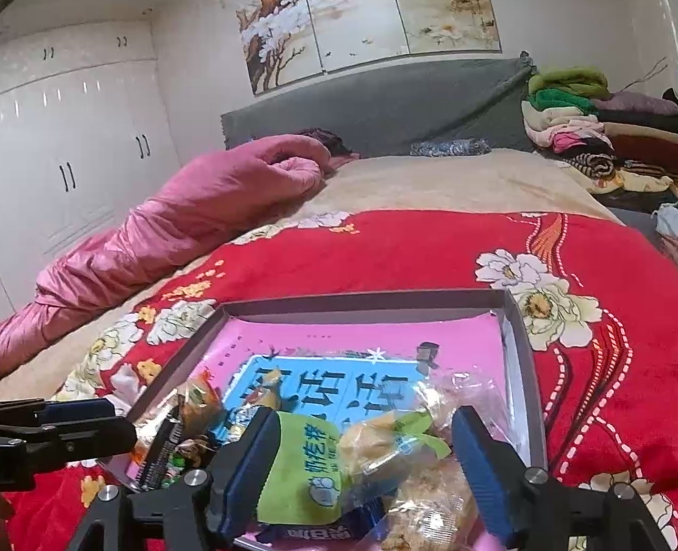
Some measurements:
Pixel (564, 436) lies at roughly 13.3 cm from the camera.
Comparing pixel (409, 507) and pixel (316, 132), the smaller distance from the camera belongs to pixel (409, 507).
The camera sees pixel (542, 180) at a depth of 75.3 cm.
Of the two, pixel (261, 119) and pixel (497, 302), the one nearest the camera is pixel (497, 302).
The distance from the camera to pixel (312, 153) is 136.2 cm.
